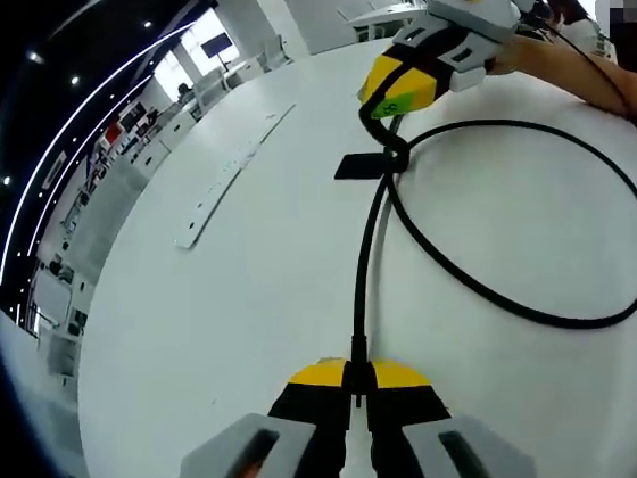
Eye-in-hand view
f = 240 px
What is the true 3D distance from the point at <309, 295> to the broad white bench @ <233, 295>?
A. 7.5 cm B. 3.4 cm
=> A
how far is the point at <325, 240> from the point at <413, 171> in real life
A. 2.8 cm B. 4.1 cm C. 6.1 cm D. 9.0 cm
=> D
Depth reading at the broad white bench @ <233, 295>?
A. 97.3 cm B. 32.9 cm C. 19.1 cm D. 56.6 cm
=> C
